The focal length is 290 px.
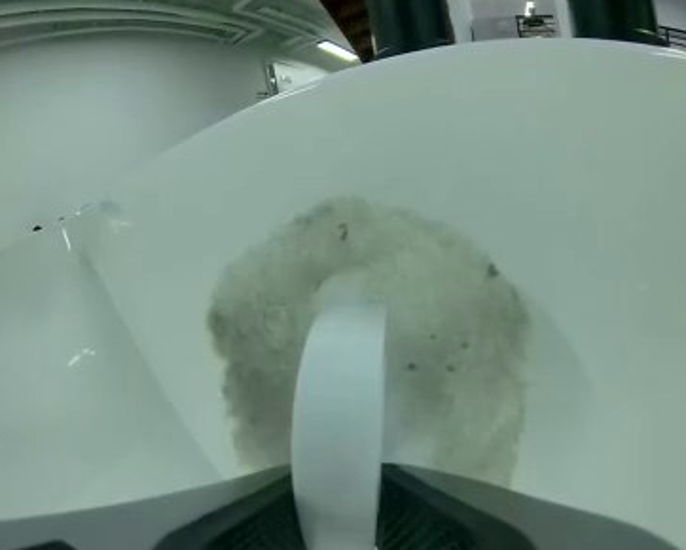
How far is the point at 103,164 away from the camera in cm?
207.7

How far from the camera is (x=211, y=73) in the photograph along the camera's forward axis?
294.7 centimetres

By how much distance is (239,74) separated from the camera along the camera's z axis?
10.864 ft

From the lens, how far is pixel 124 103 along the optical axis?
7.110 ft

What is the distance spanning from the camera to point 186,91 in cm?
272.2

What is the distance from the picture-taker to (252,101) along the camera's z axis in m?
3.543

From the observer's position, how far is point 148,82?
2.339 metres

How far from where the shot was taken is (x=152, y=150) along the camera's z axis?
247.4 centimetres
